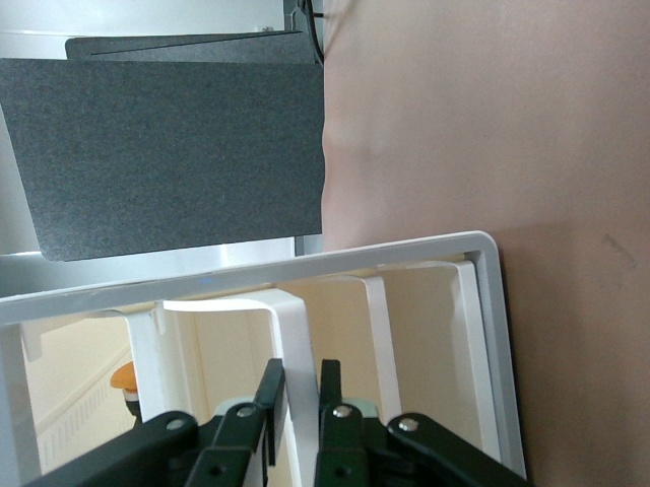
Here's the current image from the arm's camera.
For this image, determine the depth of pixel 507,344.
25.7 centimeters.
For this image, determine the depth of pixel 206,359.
23.0 centimeters.
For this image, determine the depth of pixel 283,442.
15.9 centimeters.
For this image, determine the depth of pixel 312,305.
24.6 centimeters.
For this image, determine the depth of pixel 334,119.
57.1 centimeters.
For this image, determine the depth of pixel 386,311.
24.3 centimeters.
